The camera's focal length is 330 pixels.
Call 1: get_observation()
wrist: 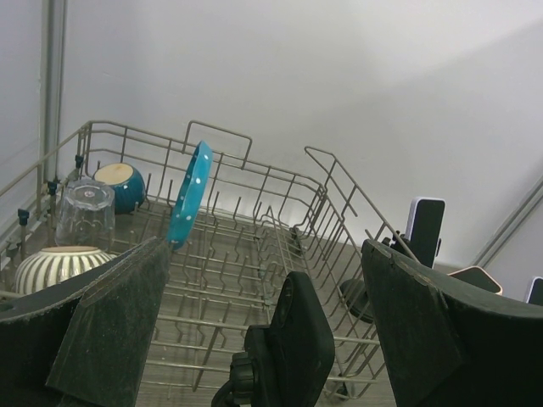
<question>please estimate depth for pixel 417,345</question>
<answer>3.8 in</answer>
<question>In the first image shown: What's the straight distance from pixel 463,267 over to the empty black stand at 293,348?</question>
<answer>40.2 in</answer>
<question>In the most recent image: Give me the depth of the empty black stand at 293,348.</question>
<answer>8.3 in</answer>
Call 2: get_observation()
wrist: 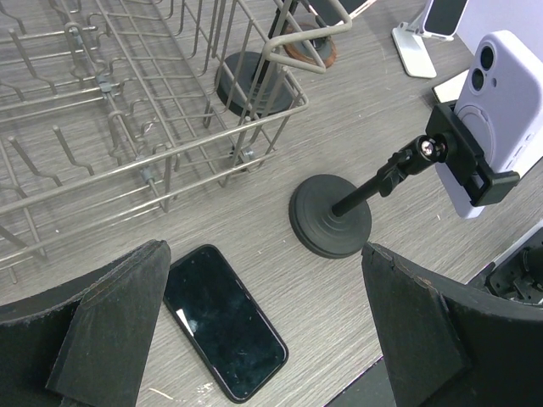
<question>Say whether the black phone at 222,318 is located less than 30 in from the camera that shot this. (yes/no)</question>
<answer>yes</answer>
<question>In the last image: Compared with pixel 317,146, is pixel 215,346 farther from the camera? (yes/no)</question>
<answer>no</answer>
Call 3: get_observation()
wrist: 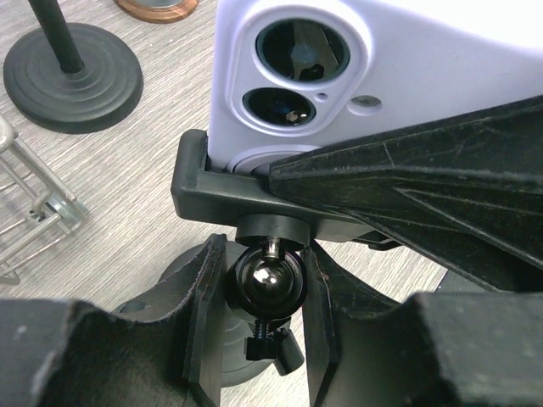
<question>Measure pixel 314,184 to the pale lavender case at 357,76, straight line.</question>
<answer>1.4 in</answer>
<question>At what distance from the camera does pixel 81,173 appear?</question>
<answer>11.0 in</answer>
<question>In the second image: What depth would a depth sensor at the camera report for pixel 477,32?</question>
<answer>27.5 in</answer>
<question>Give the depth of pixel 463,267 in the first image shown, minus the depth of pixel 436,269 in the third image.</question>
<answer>27.7 in</answer>
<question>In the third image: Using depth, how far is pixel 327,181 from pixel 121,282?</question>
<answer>9.0 in</answer>
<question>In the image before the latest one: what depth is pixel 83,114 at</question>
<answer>14.8 in</answer>
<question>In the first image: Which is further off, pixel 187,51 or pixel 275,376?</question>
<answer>pixel 187,51</answer>
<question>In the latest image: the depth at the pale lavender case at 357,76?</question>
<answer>2.4 in</answer>
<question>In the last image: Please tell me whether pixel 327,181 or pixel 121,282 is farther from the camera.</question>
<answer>pixel 121,282</answer>
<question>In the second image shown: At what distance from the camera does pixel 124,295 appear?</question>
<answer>4.0 in</answer>
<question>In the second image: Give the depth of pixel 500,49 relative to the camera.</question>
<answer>8.4 in</answer>
